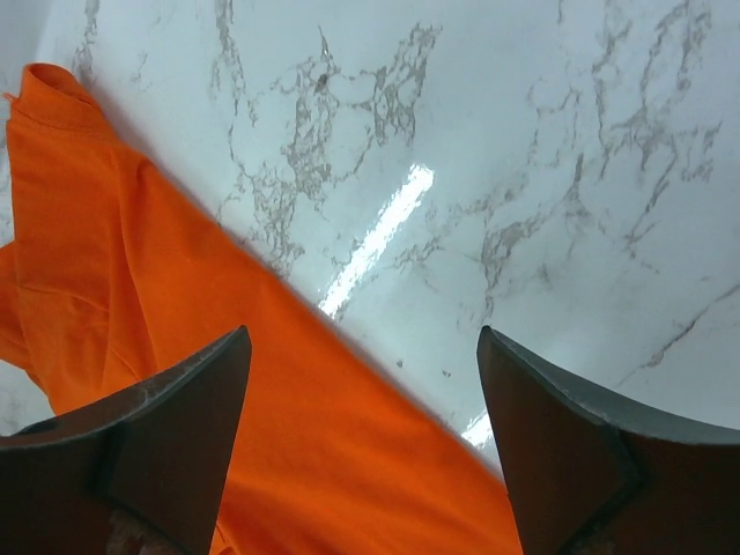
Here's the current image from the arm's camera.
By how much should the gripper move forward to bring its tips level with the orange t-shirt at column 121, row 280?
About 0.085 m.
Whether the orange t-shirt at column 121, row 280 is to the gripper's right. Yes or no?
No.
